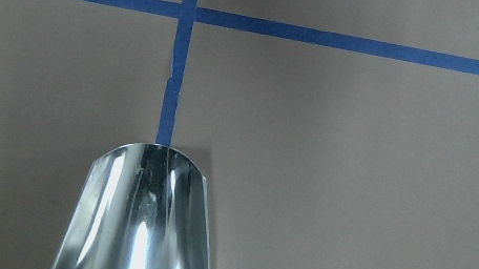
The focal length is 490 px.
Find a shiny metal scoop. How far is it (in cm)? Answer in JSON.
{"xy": [137, 260], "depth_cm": 29.0}
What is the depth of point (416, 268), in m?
0.33
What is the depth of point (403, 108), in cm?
33.0
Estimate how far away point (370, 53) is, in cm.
32.9
